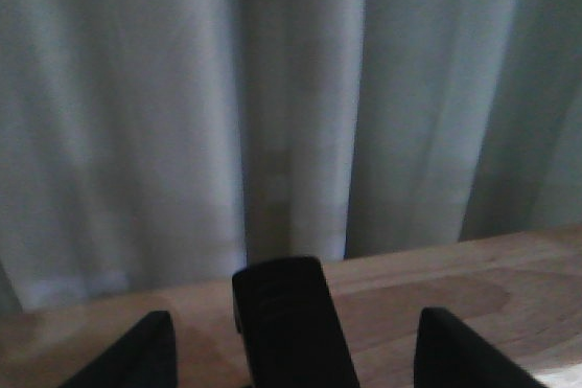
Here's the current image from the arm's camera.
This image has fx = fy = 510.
the stapler at (301, 385) side-to-side offset relative to the gripper:
0.002 m right
remaining stroke from the fingertips to the stapler at (301, 385):
0.043 m
